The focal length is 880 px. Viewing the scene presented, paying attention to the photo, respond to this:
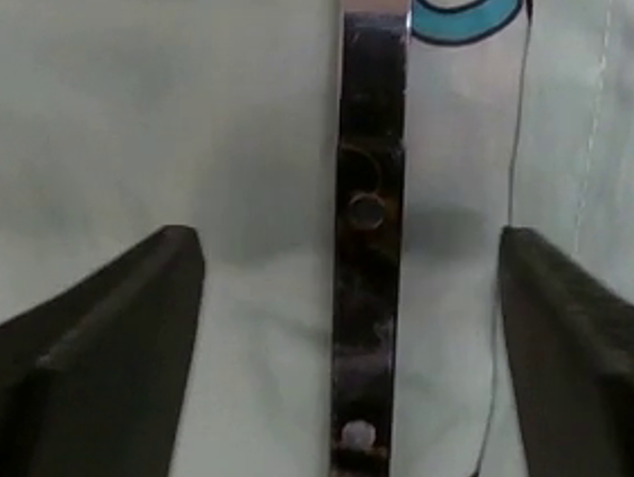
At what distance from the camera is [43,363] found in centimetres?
9.1

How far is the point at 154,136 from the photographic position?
0.163 metres

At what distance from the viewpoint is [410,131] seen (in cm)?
15.4

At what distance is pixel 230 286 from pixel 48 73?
52 mm

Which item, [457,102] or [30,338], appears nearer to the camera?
[30,338]

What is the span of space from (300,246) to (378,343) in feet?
0.075

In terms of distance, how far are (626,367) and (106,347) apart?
5.7cm

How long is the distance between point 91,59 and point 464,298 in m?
0.081

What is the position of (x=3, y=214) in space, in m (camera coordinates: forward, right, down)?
(0.174, -0.060, -0.005)

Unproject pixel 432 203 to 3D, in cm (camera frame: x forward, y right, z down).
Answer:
(15.9, 2.1, -0.6)

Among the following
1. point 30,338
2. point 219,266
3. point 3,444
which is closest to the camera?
point 3,444

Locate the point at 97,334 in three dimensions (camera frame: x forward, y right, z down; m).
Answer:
(0.101, -0.024, 0.010)

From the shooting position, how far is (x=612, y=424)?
78 millimetres

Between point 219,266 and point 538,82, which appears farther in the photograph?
point 219,266

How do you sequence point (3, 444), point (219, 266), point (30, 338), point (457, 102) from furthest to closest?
point (219, 266) → point (457, 102) → point (30, 338) → point (3, 444)

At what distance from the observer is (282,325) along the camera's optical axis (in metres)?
0.173

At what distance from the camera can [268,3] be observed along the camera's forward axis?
150 mm

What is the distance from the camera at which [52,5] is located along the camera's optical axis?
0.513 feet

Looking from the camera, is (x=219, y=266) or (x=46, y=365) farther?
(x=219, y=266)

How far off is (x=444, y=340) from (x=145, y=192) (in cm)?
6.3

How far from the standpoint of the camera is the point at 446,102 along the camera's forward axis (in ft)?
0.495

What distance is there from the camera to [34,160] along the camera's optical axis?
0.554ft
